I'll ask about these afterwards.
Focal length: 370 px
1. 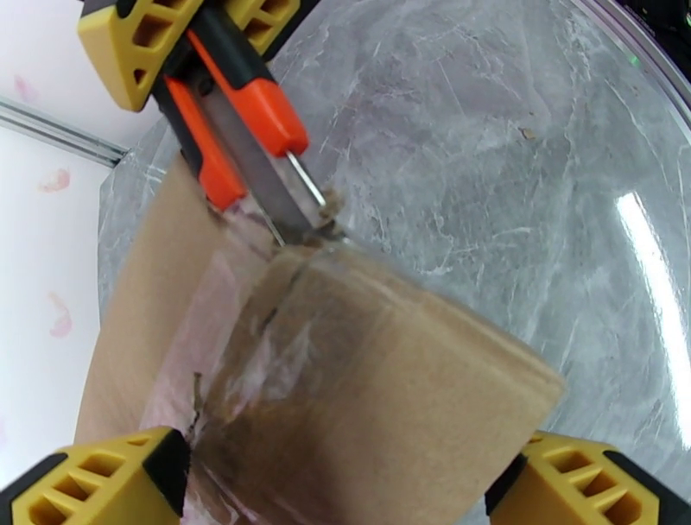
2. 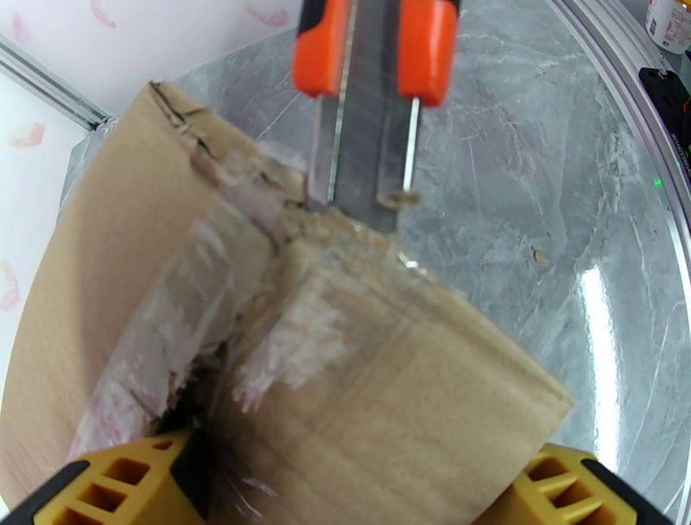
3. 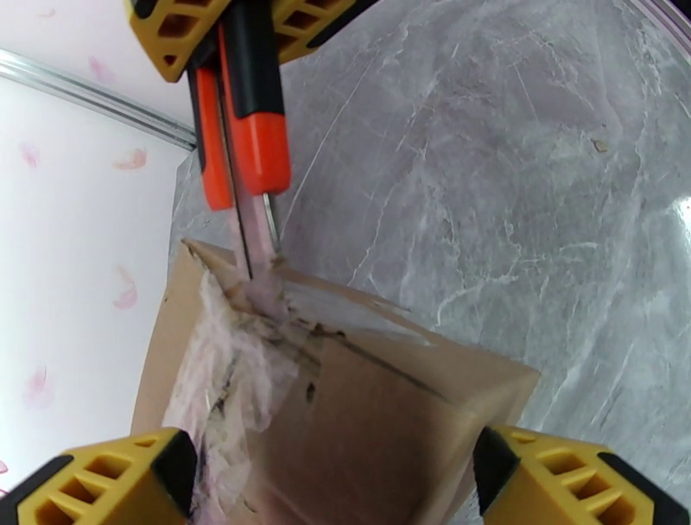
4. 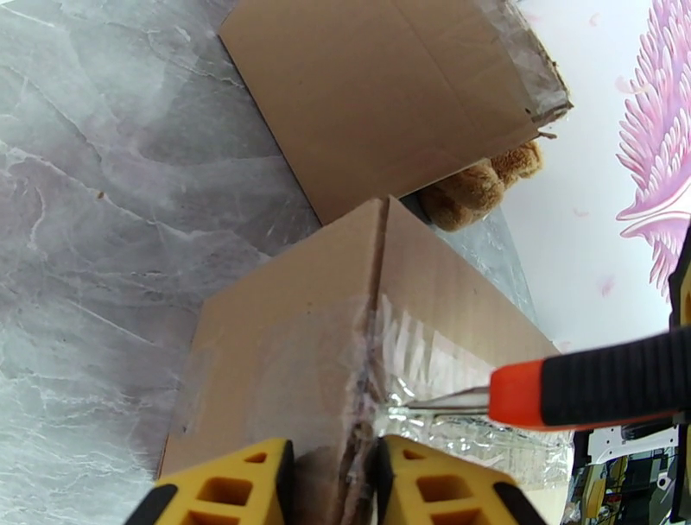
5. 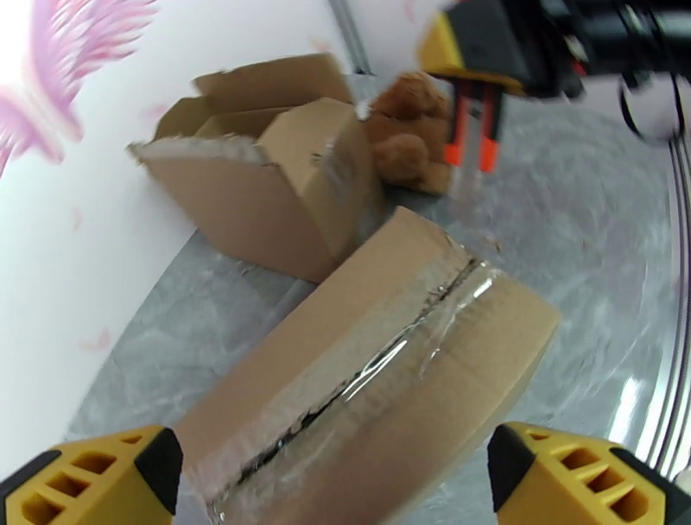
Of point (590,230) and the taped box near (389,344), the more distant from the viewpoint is point (590,230).
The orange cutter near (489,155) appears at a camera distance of 18.6 cm.
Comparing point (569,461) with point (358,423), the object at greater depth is point (358,423).
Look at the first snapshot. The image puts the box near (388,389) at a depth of 6.8 cm.
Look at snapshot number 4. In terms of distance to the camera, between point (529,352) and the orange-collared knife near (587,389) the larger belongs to point (529,352).
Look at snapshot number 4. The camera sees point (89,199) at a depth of 18.7 cm.
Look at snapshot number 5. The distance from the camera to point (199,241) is 57.0 cm.
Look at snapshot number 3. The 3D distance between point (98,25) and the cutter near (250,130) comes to 55.7 cm.
